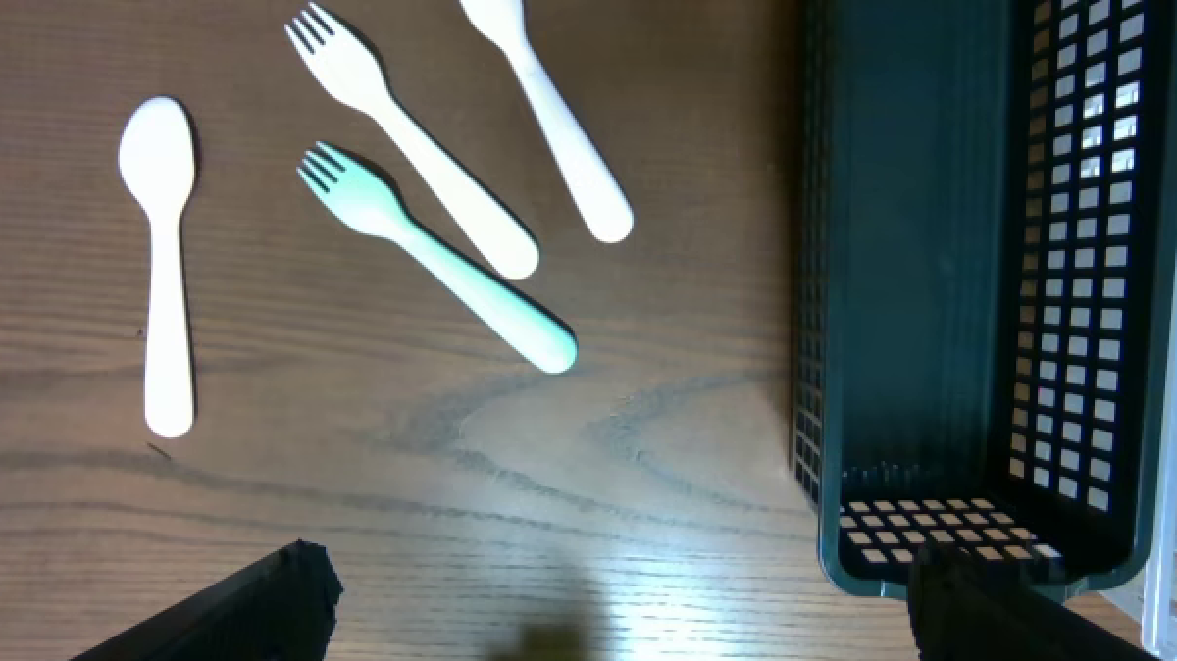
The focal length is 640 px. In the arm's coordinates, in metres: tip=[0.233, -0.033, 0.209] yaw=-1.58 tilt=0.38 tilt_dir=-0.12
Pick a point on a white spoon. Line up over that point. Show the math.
White spoon: pixel (153, 153)
Where the gripper would land: (593, 386)
Gap right in the image ≈ -0.206 m
Gap up in the image ≈ 0.109 m
Image right, in the arm's axes = (cos(yaw), sin(yaw)) = (cos(-1.58), sin(-1.58)) = (-0.009, -1.000)
Image up, in the arm's axes = (-sin(yaw), cos(yaw)) = (1.000, -0.009)
Move = gap right × image right + gap up × image up = -0.206 × (-0.009, -1.000) + 0.109 × (1.000, -0.009) = (0.111, 0.205) m
New position = tip + move = (0.233, -0.033) + (0.111, 0.205) = (0.344, 0.172) m
Distance to move = √(0.111² + 0.205²) = 0.233 m
Lined up already (within 0.02 m)? 0.233 ≥ 0.02, so no
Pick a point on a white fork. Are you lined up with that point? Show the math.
White fork: pixel (342, 61)
Where the gripper would land: (593, 386)
Gap right in the image ≈ -0.117 m
Gap up in the image ≈ 0.151 m
Image right, in the arm's axes = (cos(yaw), sin(yaw)) = (cos(-1.58), sin(-1.58)) = (-0.009, -1.000)
Image up, in the arm's axes = (-sin(yaw), cos(yaw)) = (1.000, -0.009)
Move = gap right × image right + gap up × image up = -0.117 × (-0.009, -1.000) + 0.151 × (1.000, -0.009) = (0.152, 0.116) m
New position = tip + move = (0.233, -0.033) + (0.152, 0.116) = (0.385, 0.083) m
Distance to move = √(0.152² + 0.116²) = 0.191 m
Lined up (within 0.02 m)? 0.191 ≥ 0.02, so no
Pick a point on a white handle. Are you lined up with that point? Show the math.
White handle: pixel (489, 226)
Where the gripper would land: (593, 386)
Gap right in the image ≈ -0.050 m
Gap up in the image ≈ 0.078 m
Image right, in the arm's axes = (cos(yaw), sin(yaw)) = (cos(-1.58), sin(-1.58)) = (-0.009, -1.000)
Image up, in the arm's axes = (-sin(yaw), cos(yaw)) = (1.000, -0.009)
Move = gap right × image right + gap up × image up = -0.050 × (-0.009, -1.000) + 0.078 × (1.000, -0.009) = (0.078, 0.049) m
New position = tip + move = (0.233, -0.033) + (0.078, 0.049) = (0.311, 0.016) m
Distance to move = √(0.078² + 0.049²) = 0.092 m
Lined up (within 0.02 m)? 0.092 ≥ 0.02, so no
